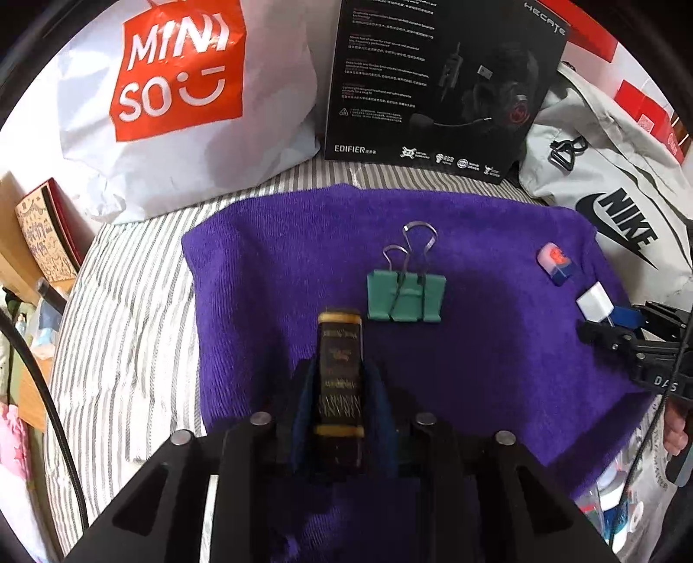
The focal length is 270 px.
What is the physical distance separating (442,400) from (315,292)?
0.091m

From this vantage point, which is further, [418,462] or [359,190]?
[359,190]

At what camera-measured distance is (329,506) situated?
93mm

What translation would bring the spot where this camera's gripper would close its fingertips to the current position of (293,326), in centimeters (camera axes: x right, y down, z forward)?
(-2.5, -2.1, 0.6)

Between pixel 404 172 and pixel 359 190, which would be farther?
pixel 404 172

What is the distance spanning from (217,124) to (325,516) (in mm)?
213

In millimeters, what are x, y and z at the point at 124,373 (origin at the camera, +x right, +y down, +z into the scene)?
(-133, 45, 117)

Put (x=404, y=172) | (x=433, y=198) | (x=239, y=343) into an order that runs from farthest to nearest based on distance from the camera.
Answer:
(x=404, y=172)
(x=433, y=198)
(x=239, y=343)

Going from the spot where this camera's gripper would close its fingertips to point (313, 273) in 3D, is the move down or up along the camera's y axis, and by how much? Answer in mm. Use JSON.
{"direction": "up", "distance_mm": 50}

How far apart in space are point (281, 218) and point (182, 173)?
8.6 centimetres

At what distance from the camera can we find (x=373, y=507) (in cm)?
9.5

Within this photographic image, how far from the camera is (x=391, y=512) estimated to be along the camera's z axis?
93mm

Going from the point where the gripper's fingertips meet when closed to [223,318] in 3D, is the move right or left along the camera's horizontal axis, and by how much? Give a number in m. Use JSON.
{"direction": "left", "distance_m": 0.051}

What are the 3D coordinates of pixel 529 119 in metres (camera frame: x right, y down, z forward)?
(0.193, -0.187, 0.173)

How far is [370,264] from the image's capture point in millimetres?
160

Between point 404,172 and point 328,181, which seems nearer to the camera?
point 328,181

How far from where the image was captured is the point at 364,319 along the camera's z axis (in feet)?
0.472

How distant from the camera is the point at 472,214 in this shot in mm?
171

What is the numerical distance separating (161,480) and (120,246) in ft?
0.666

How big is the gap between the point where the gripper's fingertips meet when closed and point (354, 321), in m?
0.025

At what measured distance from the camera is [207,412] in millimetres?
85

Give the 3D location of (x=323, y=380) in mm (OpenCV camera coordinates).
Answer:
(-9, 36, 115)

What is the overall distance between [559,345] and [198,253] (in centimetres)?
24.7

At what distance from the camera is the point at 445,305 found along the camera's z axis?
0.154 meters

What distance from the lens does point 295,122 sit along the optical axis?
17.5 cm

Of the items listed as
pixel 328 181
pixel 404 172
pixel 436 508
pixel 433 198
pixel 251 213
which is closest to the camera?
pixel 436 508

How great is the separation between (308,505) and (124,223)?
0.255m
